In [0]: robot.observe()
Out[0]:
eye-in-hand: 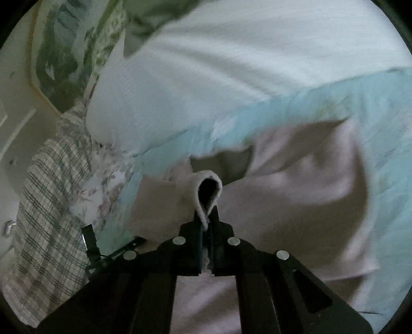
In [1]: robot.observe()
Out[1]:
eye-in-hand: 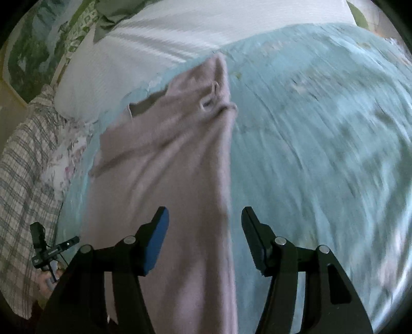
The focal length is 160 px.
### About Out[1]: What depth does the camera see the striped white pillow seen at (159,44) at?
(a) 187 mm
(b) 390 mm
b

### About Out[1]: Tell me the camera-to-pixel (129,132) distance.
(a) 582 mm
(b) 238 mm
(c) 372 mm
c

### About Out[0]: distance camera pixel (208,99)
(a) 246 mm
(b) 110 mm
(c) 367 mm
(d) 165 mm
c

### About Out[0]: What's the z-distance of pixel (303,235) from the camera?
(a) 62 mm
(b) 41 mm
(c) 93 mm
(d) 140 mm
d

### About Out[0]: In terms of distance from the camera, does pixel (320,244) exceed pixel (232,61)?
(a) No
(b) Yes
a

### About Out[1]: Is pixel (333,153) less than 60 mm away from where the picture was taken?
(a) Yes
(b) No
b

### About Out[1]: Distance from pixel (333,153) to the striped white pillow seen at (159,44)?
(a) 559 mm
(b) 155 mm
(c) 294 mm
a

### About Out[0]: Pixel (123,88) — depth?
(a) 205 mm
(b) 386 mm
b

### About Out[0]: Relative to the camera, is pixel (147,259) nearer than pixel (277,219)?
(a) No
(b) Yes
b

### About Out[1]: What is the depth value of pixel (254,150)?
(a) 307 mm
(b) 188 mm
b

